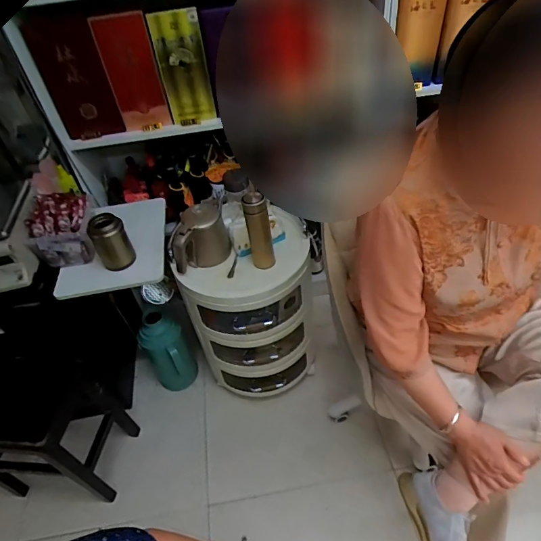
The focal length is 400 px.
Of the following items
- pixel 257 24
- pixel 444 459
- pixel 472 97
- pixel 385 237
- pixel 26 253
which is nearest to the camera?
pixel 385 237

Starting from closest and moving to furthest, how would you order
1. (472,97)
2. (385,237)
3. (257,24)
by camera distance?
1. (385,237)
2. (257,24)
3. (472,97)

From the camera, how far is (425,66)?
3.836 ft

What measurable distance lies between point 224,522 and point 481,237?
44.02 inches

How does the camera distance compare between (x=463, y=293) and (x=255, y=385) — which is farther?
(x=255, y=385)

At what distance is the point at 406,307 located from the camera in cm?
73.8

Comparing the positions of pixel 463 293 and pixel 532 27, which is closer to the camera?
pixel 463 293

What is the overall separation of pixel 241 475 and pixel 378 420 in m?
0.492

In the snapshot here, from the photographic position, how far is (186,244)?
108.3 cm

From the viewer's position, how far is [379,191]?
1330 mm

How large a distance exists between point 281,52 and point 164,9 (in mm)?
334

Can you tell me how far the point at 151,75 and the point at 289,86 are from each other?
0.407 m

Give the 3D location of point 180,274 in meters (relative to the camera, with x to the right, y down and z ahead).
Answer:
(-0.252, 0.010, 1.119)

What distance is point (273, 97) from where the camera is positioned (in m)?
1.240

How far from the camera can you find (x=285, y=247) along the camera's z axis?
117.8cm

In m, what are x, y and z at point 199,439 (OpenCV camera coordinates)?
(-0.246, 0.582, 1.384)

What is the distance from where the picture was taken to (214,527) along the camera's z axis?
122.8 centimetres

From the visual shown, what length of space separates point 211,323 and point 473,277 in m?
0.713

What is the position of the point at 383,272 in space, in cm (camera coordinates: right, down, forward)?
(20.0, 0.3, 71.3)

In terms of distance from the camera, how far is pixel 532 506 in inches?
47.08

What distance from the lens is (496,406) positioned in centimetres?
79.7

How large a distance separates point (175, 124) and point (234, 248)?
40.6 cm
